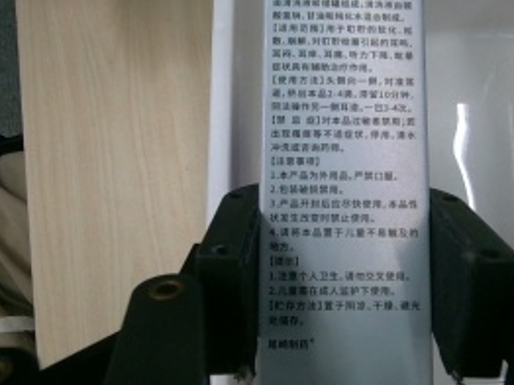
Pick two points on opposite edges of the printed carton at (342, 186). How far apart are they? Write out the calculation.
Physical size ≈ 3.4 cm
Edge pixels: (259, 188), (425, 185)
Size in pixels = √((425 − 259)² + (188 − 185)²) = 166 px
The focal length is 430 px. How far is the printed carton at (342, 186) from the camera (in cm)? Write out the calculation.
Depth = focal length × physical size ÷ size in pixels = 430 × 3.4 ÷ 166 = 8.8 cm
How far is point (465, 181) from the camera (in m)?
0.257
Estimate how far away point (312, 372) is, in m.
0.080
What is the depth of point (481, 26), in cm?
27.1
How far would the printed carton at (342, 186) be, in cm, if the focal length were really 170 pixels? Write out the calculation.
Depth = focal length × physical size ÷ size in pixels = 170 × 3.4 ÷ 166 = 3.5 cm
